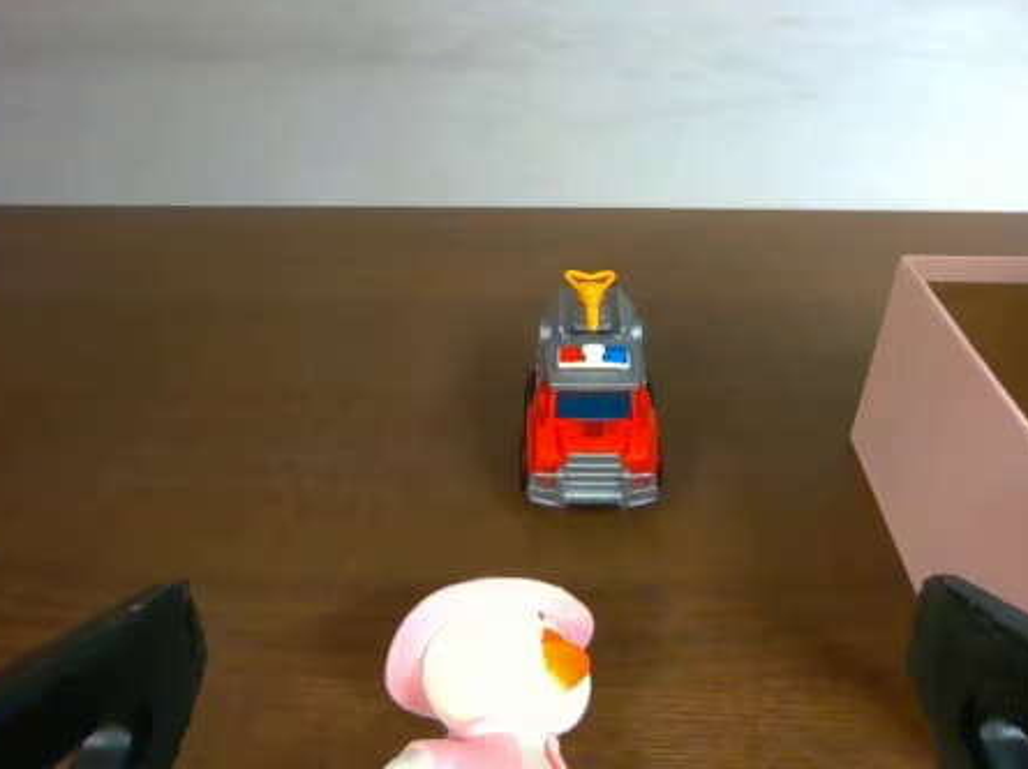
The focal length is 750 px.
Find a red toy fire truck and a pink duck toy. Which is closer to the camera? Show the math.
Red toy fire truck: pixel (594, 409), depth: about 32.0 cm
Pink duck toy: pixel (490, 666), depth: about 22.9 cm
Comparison: 22.9 < 32.0
Answer: pink duck toy
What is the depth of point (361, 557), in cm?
32.1
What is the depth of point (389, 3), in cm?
54.8
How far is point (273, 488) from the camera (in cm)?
35.6
